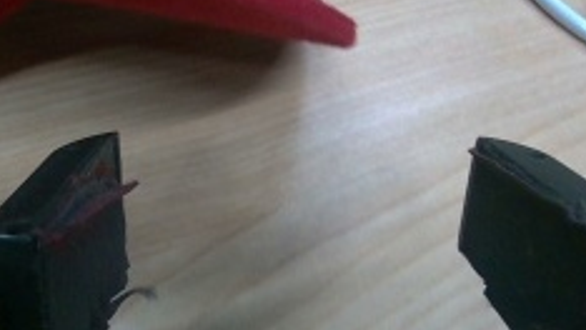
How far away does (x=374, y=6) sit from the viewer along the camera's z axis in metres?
0.188

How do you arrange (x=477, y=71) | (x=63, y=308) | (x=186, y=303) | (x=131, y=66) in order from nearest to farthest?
1. (x=63, y=308)
2. (x=186, y=303)
3. (x=131, y=66)
4. (x=477, y=71)

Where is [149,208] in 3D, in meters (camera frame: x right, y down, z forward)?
(-0.038, 0.012, 0.142)

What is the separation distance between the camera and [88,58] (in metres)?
0.158

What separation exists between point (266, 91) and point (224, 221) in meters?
0.044

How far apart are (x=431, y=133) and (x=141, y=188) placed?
88mm

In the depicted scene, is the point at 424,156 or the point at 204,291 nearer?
the point at 204,291

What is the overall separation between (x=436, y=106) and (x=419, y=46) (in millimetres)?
23

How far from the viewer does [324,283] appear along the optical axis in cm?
14.2

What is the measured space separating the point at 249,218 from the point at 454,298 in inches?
2.27

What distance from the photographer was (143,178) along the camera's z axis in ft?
0.476

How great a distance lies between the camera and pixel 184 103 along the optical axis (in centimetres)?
15.8

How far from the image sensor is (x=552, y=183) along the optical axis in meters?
0.083

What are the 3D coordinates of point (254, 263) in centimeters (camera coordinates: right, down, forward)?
(-1.0, 2.6, 14.1)

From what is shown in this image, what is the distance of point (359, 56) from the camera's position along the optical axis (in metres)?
0.177

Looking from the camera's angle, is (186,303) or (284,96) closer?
(186,303)

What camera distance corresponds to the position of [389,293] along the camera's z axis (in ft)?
0.473

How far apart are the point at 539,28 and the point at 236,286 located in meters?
0.140

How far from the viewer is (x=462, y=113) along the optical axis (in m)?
0.174

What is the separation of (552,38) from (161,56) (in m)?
0.134

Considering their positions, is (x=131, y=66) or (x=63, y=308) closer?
(x=63, y=308)

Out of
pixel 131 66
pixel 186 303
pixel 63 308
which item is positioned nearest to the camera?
pixel 63 308

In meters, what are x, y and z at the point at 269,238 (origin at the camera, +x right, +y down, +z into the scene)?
(-0.007, 0.019, 0.144)
